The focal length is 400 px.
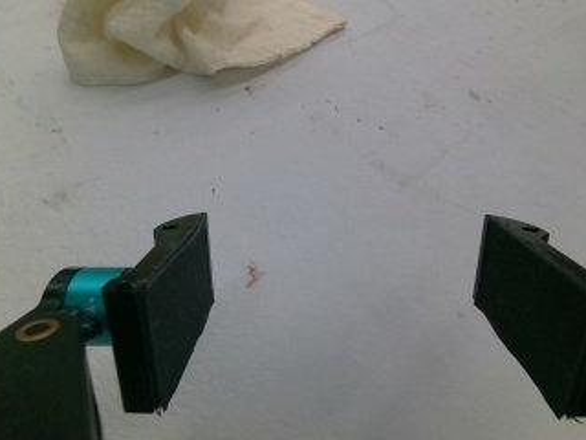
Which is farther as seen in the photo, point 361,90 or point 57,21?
point 57,21

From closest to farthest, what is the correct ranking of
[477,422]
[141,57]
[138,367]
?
[138,367], [477,422], [141,57]

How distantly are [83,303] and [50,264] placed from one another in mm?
116

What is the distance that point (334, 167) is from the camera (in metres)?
0.21

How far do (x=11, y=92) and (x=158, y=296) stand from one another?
254 millimetres

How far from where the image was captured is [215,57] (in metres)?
0.24

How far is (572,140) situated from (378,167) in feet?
0.40

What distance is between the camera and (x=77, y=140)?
22.6 centimetres

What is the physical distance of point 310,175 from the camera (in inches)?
8.23

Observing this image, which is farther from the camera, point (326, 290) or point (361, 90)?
point (361, 90)

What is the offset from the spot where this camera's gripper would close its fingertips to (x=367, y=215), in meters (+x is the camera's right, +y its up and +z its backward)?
(0.023, 0.010, -0.079)

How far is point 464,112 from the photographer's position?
0.24 metres

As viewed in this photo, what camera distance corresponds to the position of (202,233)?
98 millimetres

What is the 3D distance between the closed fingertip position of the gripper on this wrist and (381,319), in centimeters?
6.0

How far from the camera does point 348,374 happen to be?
145 mm

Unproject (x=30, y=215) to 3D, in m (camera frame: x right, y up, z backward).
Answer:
(-0.125, 0.002, -0.192)

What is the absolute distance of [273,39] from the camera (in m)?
0.29

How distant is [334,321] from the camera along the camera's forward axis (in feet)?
0.52

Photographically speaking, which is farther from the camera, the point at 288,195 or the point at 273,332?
the point at 288,195

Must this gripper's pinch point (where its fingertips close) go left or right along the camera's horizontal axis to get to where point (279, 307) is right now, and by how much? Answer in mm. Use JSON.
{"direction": "left", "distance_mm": 19}

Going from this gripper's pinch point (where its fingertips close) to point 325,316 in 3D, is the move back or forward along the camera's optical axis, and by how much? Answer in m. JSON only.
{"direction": "forward", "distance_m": 0.047}

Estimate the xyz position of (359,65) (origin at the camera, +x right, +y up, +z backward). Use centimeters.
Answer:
(4.7, 10.8, -27.6)

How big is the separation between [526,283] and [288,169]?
145mm

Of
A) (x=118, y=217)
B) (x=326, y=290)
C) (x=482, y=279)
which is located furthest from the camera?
(x=118, y=217)

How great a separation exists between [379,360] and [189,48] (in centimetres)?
21.1

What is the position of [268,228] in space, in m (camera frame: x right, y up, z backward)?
(-0.011, -0.004, -0.187)

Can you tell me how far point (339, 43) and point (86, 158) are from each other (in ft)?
0.63
